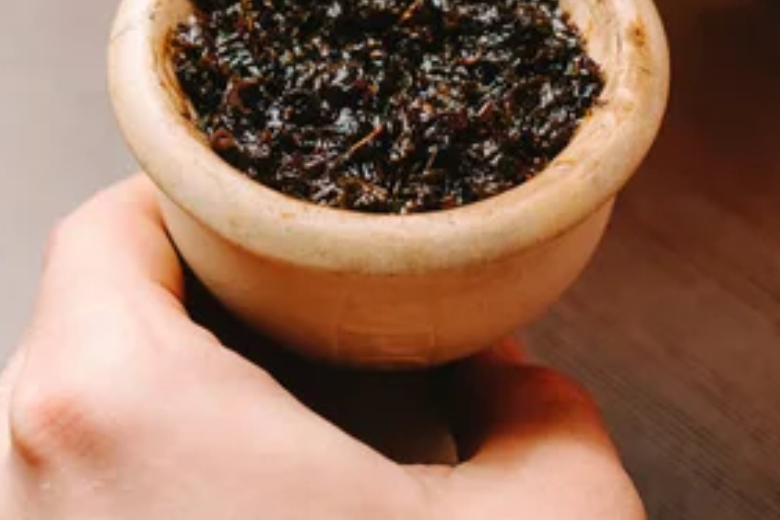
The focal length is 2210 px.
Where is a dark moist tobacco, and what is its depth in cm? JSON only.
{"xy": [383, 62], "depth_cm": 32.2}
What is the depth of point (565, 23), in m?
0.328
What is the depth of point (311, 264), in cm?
29.2
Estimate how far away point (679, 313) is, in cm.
37.6
